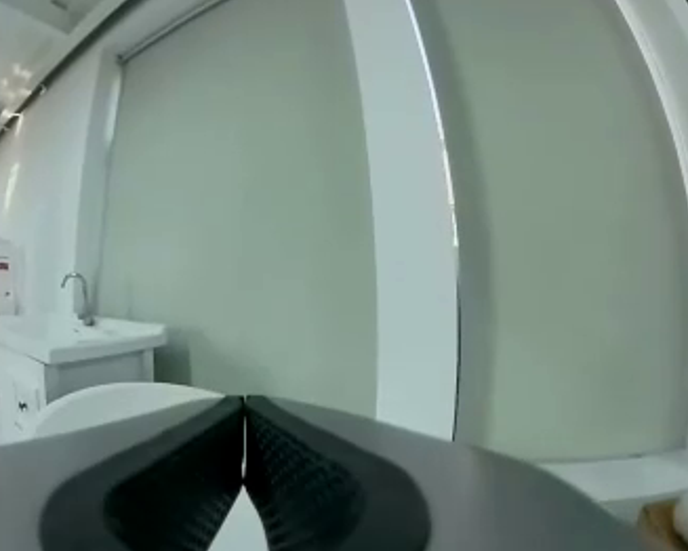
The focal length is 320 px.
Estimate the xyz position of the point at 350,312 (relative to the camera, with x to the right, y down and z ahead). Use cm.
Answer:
(2.2, 12.1, 107.9)

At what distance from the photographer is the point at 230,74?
4.061 feet

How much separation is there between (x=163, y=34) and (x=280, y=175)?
4.454ft

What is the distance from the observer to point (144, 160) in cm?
139.0

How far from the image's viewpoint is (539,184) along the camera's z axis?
92.9cm

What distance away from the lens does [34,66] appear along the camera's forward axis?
1.512m

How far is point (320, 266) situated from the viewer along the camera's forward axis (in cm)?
111.0

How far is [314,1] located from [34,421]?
1806 mm

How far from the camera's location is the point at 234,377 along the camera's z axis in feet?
3.927

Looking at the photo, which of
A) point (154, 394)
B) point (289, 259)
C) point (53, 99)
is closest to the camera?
point (154, 394)

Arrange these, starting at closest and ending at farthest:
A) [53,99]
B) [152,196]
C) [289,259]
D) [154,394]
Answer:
[154,394], [289,259], [152,196], [53,99]

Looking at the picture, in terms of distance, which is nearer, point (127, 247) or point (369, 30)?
point (369, 30)

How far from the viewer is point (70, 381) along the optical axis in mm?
740

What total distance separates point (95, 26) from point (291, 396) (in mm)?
2481

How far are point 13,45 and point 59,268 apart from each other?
199.9 centimetres

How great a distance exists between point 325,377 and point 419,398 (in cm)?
35.1

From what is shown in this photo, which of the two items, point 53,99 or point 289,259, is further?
point 53,99

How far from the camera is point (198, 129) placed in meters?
1.283

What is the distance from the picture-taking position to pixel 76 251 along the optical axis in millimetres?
1337

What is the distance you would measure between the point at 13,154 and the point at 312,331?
10.755 ft

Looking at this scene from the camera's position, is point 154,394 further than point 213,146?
No

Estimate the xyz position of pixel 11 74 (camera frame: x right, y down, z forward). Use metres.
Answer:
(-2.838, -1.796, 1.473)

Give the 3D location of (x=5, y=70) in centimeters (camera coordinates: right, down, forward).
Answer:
(-284.9, -180.8, 140.1)
